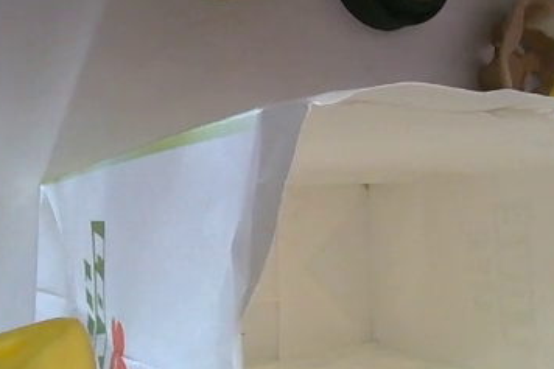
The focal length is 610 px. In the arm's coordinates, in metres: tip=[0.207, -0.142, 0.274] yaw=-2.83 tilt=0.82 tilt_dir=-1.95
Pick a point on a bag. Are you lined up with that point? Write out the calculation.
Bag: pixel (452, 231)
Spot straight below the gripper: (241, 319)
Error right in the picture: about 0.201 m
Error up in the picture: about 0.010 m
Picture right, in the arm's axes = (cos(yaw), sin(yaw)) = (cos(-2.83), sin(-2.83)) = (-0.952, -0.307)
Picture up, in the arm's axes = (-sin(yaw), cos(yaw)) = (0.307, -0.952)
Move = error right * picture right + error up * picture up = 0.201 * (-0.952, -0.307) + 0.010 * (0.307, -0.952) = (-0.188, -0.071) m
Target = tip + move = (0.207, -0.142) + (-0.188, -0.071) = (0.019, -0.213) m
Distance to move = sqrt((-0.188)^2 + (-0.071)^2) = 0.201 m
Lined up (within 0.02 m)? 0.201 >= 0.02, so no
